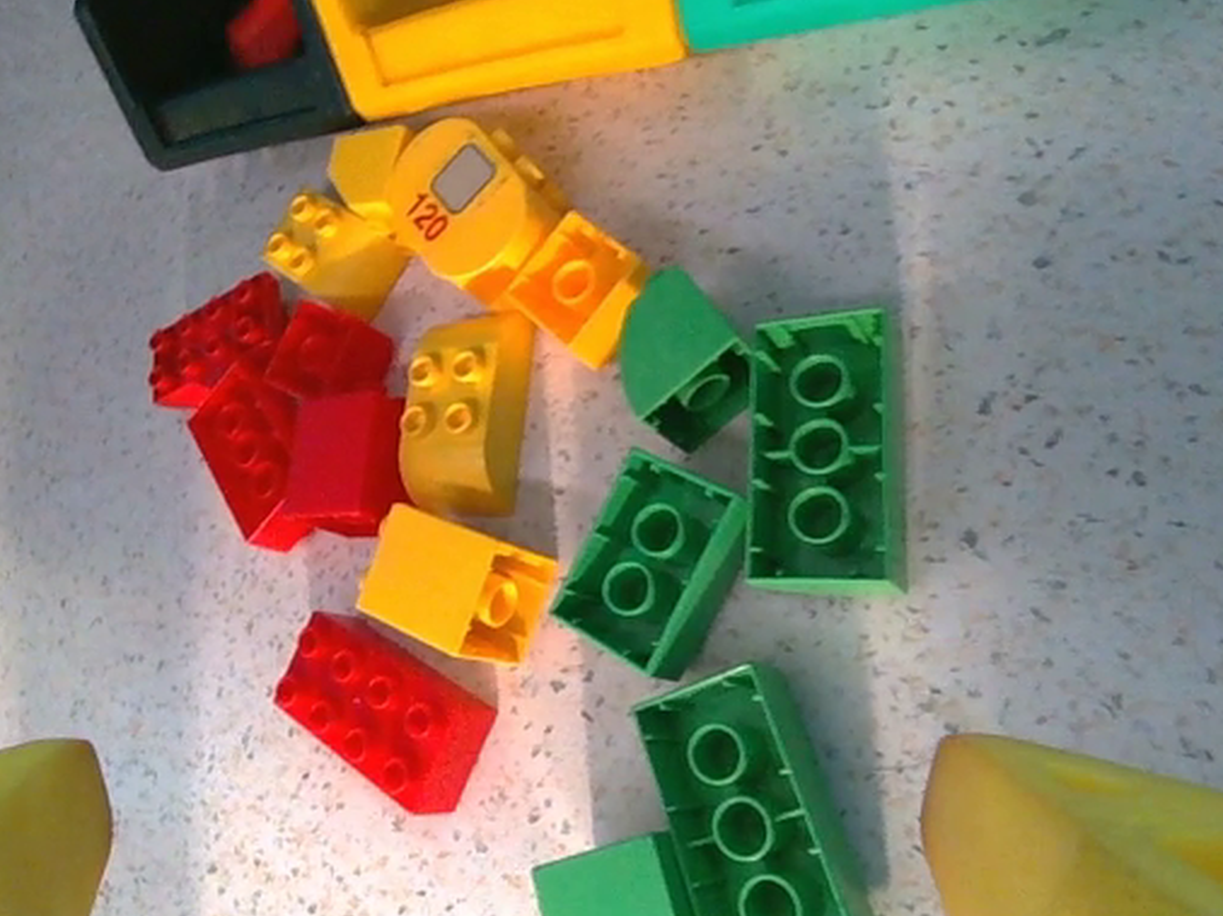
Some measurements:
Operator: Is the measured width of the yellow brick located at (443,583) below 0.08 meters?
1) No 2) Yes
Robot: 2
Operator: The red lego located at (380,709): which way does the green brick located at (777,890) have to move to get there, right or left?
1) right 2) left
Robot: 2
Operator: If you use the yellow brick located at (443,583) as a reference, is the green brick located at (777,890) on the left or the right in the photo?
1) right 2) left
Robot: 1
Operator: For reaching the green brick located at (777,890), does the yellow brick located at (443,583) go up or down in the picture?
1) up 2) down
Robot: 2
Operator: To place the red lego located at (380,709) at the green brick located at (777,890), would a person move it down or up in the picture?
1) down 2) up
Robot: 1
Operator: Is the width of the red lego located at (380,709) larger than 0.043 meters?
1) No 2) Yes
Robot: 1
